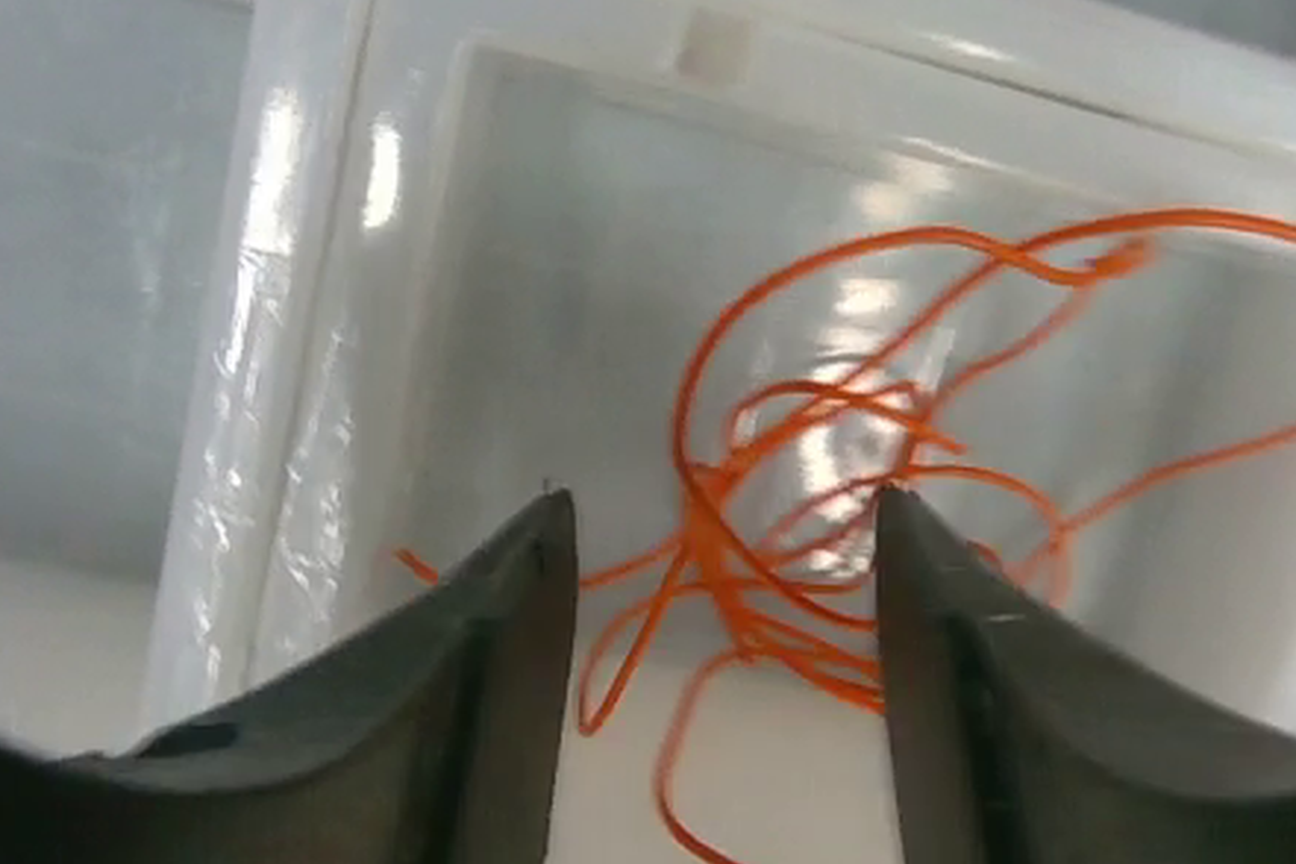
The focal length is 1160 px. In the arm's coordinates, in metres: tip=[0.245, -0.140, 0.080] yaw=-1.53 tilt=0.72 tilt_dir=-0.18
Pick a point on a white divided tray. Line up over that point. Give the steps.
White divided tray: pixel (69, 51)
Going straight down, the gripper lands at: (659, 429)
Error right in the picture ≈ -0.092 m
Error up in the picture ≈ 0.065 m
Picture right, in the arm's axes = (cos(yaw), sin(yaw)) = (cos(-1.53), sin(-1.53)) = (0.041, -0.999)
Picture up, in the arm's axes = (-sin(yaw), cos(yaw)) = (0.999, 0.041)
Move = error right × picture right + error up × picture up = -0.092 × (0.041, -0.999) + 0.065 × (0.999, 0.041) = (0.061, 0.095) m
New position = tip + move = (0.245, -0.140) + (0.061, 0.095) = (0.306, -0.045) m
Distance to move = √(0.061² + 0.095²) = 0.113 m
Lined up before moving (within 0.02 m)? 0.113 ≥ 0.02, so no
